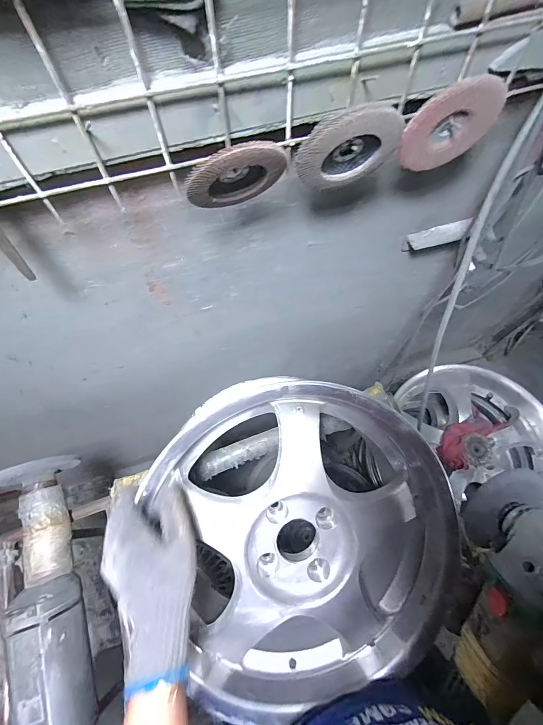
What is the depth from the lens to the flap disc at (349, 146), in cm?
30.6
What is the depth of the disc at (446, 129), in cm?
32.7
